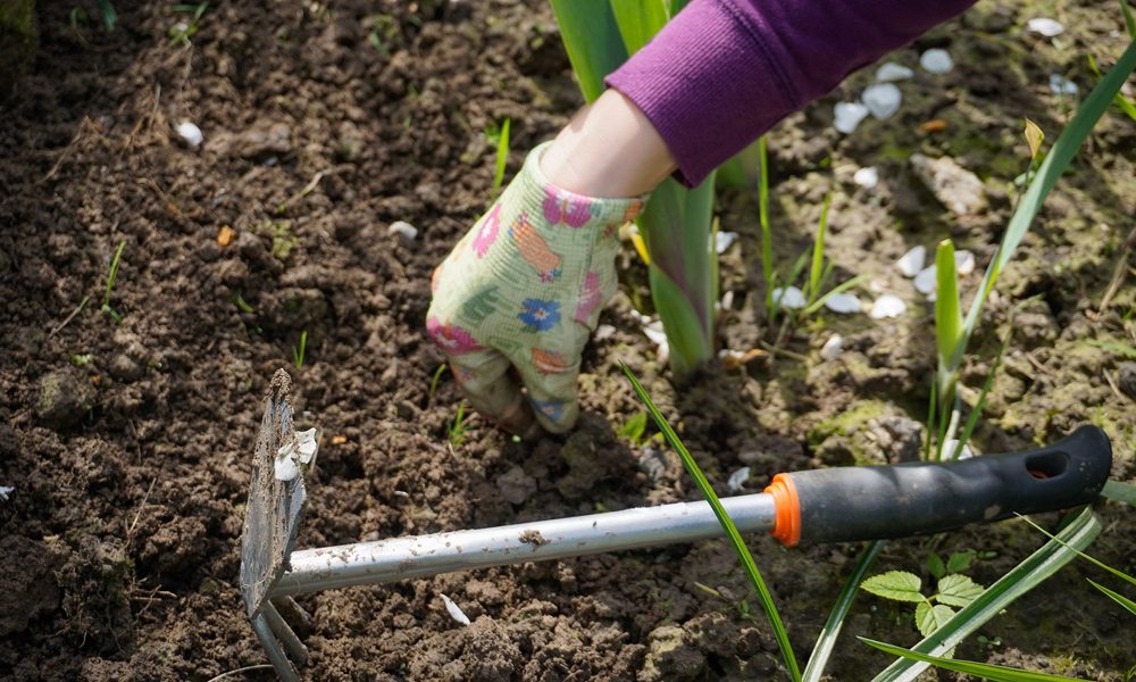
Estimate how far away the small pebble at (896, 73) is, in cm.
116.9
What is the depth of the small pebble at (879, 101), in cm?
115.9
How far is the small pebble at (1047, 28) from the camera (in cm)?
118.0
